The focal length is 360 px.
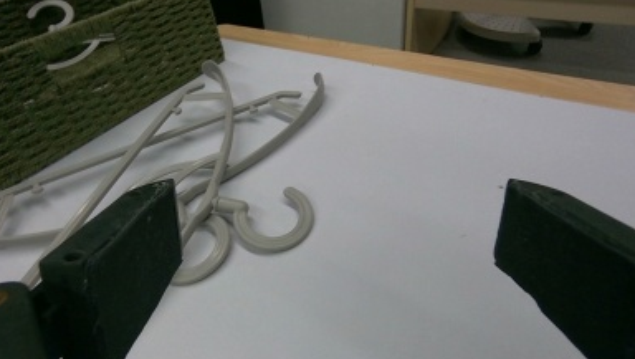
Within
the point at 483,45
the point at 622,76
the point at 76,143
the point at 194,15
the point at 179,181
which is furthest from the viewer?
the point at 483,45

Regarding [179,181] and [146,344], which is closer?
[146,344]

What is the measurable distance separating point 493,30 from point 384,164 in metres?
1.646

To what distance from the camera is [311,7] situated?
62.48 inches

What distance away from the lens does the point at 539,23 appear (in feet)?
5.938

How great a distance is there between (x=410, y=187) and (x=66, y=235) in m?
0.279

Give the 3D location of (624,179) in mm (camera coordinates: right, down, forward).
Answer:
(242, 0, 291)

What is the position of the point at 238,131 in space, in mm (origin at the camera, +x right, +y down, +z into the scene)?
(-87, -53, 395)

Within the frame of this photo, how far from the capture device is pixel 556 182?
296mm

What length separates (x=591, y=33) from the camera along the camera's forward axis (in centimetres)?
173.3

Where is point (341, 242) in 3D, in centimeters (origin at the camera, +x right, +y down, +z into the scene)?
(1.8, 4.7, 27.4)

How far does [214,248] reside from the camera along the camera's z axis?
0.276 m

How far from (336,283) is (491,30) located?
1770mm

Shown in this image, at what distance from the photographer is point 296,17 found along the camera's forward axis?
5.426ft

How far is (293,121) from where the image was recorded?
378mm

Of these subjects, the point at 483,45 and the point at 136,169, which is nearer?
the point at 136,169

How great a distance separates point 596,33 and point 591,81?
5.710ft

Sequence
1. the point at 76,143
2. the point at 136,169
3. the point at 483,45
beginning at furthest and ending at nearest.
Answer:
the point at 483,45 > the point at 76,143 > the point at 136,169

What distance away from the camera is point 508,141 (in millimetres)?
339

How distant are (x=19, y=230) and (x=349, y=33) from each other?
1504mm

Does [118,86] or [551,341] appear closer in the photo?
[551,341]

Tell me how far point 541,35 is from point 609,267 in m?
2.131

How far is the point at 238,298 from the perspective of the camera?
0.248m
